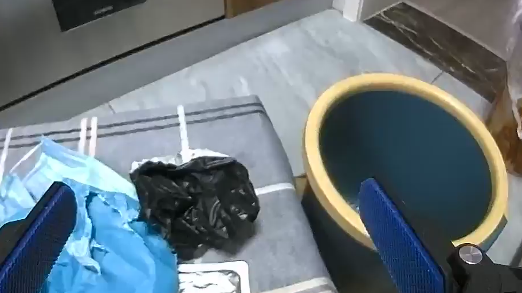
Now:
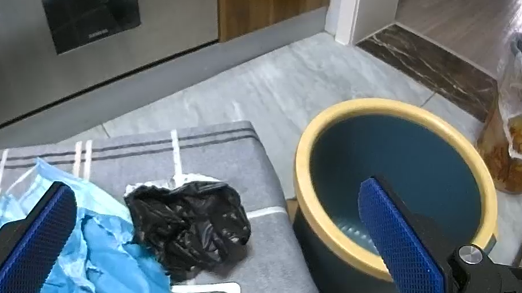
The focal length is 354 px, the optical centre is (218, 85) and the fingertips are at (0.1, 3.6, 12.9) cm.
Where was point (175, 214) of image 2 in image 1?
[182, 190]
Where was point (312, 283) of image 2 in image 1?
[321, 261]
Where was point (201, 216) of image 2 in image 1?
[209, 191]
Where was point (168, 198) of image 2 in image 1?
[175, 173]
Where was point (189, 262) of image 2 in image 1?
[197, 239]
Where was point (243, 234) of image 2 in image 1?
[252, 210]
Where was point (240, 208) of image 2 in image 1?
[248, 183]
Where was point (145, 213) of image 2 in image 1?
[151, 189]
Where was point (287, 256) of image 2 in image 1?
[295, 233]
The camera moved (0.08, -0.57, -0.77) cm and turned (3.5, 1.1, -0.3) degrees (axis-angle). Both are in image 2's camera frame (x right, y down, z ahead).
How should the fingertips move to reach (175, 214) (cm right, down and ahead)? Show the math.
Same point in image 1: (182, 190)
Lens distortion: small
With the camera's turn undone = (182, 190) rotated by (-3.5, -1.1, 0.3) degrees = (174, 214)
Disparity in x = 174 - 175 = -1 px, too small to triangulate
Depth ≈ 30.6 cm
Right of the camera ≈ -4.0 cm
Down from the camera ≈ 11.8 cm
From the fingertips = (right, down, depth) - fingertips = (-4.0, 11.8, 30.6) - (0.1, 3.6, 12.9) = (-4.1, 8.2, 17.7) cm
Is that point where the fingertips would close? no
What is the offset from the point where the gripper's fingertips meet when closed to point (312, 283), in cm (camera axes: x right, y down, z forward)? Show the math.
Same point in image 1: (321, 261)
Lens distortion: too large to triangulate
Depth ≈ 29.5 cm
Right of the camera ≈ 9.1 cm
Down from the camera ≈ 19.2 cm
From the fingertips = (right, down, depth) - fingertips = (9.1, 19.2, 29.5) - (0.1, 3.6, 12.9) = (9.0, 15.6, 16.6) cm
Is that point where the fingertips would close? no
